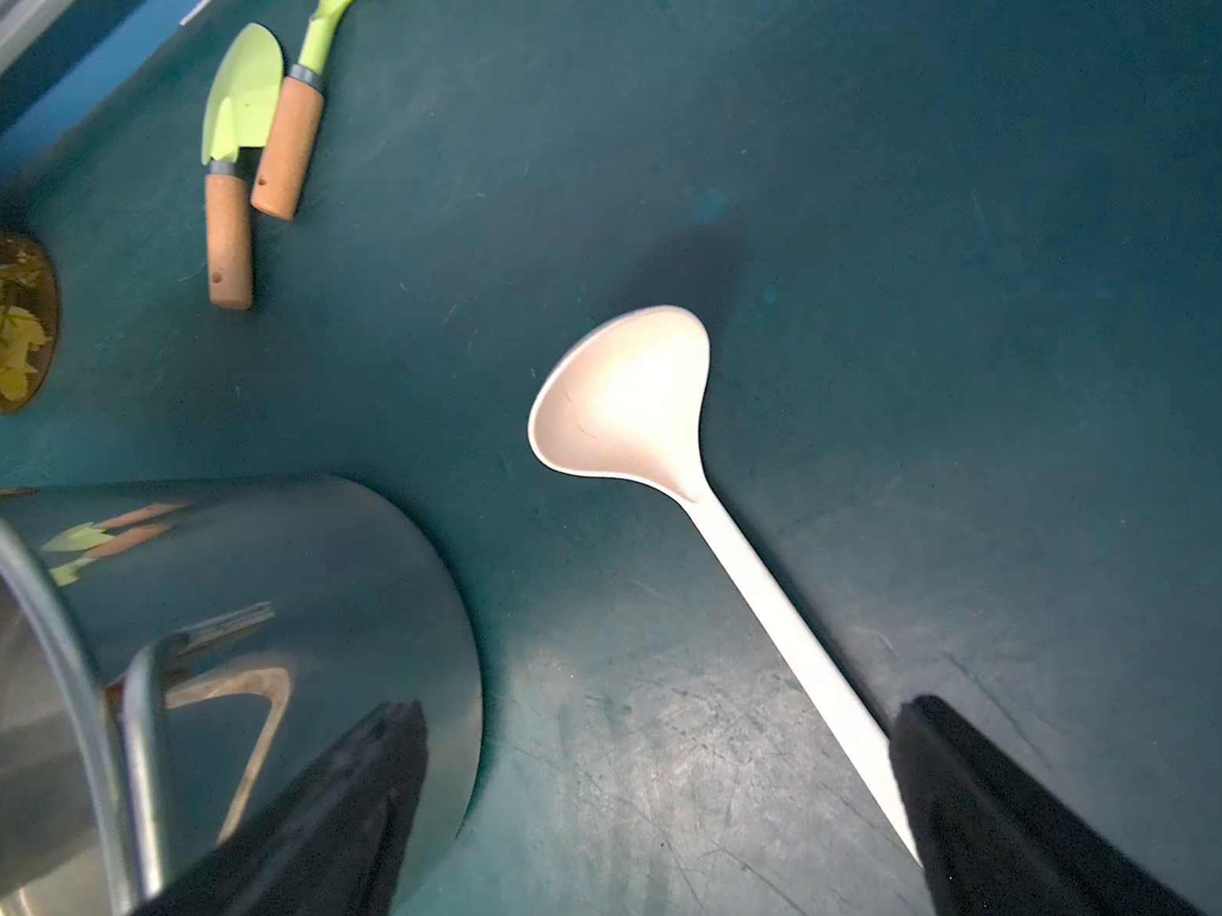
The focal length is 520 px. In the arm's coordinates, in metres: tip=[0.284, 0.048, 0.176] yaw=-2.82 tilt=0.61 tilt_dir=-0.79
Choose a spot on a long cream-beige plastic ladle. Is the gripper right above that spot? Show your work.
Long cream-beige plastic ladle: at (614, 415)
Going straight down, the gripper lands at: (746, 590)
Gap right in the picture ≈ -0.057 m
Gap up in the picture ≈ 0.076 m
Picture right, in the arm's axes = (cos(yaw), sin(yaw)) = (cos(-2.82), sin(-2.82)) = (-0.949, -0.316)
Picture up, in the arm's axes = (-sin(yaw), cos(yaw)) = (0.316, -0.949)
Move = gap right × picture right + gap up × picture up = -0.057 × (-0.949, -0.316) + 0.076 × (0.316, -0.949) = (0.078, -0.054) m
Target = tip + move = (0.284, 0.048) + (0.078, -0.054) = (0.362, -0.006) m
Distance to move = √(0.078² + (-0.054)²) = 0.095 m
Lined up (within 0.02 m)? 0.095 ≥ 0.02, so no
